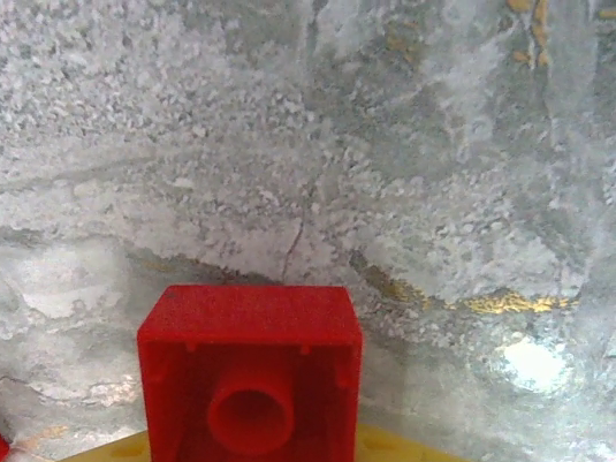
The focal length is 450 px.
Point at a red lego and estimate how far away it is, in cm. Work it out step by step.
Location: (251, 368)
Edge pixels: (147, 419), (355, 419)
Size in the image = 355 - 147 = 208 px
True size: about 3.2 cm
Distance from the camera = focal length * true size / size in the image = 450 * 3.2 / 208 = 6.9 cm
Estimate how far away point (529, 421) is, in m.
0.088
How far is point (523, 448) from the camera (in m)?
0.090
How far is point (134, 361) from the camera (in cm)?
9.4
